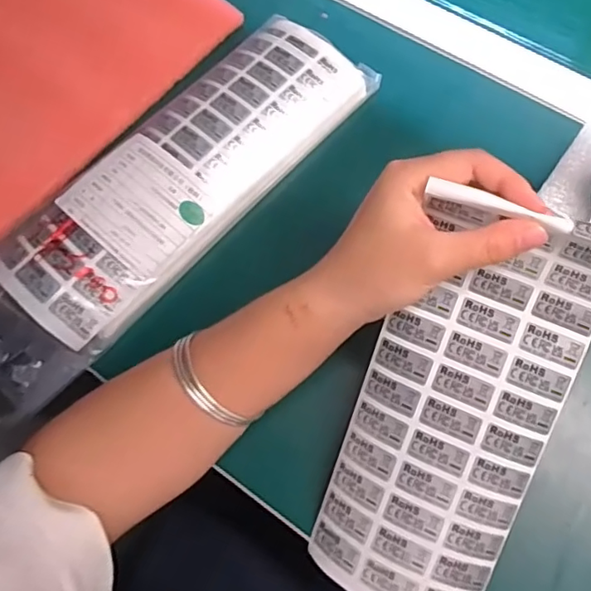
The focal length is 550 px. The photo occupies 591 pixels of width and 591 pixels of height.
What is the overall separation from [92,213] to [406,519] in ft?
0.90

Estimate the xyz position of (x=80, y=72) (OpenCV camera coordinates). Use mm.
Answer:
(-172, -184, 457)

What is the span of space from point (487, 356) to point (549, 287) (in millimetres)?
50

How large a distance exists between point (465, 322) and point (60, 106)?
0.35m

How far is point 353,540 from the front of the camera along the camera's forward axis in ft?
1.08

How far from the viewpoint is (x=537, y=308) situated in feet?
0.92

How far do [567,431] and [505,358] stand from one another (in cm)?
8.9

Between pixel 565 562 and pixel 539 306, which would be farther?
pixel 565 562

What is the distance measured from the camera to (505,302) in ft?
0.94

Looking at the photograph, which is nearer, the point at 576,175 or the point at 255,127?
the point at 576,175

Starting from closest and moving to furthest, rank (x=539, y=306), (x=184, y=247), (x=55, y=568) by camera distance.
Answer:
1. (x=539, y=306)
2. (x=55, y=568)
3. (x=184, y=247)

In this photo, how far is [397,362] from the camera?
1.009 ft

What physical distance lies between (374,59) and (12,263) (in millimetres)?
300

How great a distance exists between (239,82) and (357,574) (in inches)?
13.03

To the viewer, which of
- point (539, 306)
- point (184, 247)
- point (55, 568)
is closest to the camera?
point (539, 306)

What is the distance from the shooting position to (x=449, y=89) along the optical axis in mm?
416

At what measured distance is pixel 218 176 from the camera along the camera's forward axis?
394 millimetres

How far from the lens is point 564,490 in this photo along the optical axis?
1.084 feet

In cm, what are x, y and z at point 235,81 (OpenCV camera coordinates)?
(-4.4, -16.2, 40.7)

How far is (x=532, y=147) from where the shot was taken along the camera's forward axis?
1.358ft

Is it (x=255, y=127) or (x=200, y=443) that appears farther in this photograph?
(x=255, y=127)

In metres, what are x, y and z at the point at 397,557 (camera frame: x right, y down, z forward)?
(0.058, 0.139, 0.318)

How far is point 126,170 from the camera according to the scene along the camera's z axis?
15.63 inches
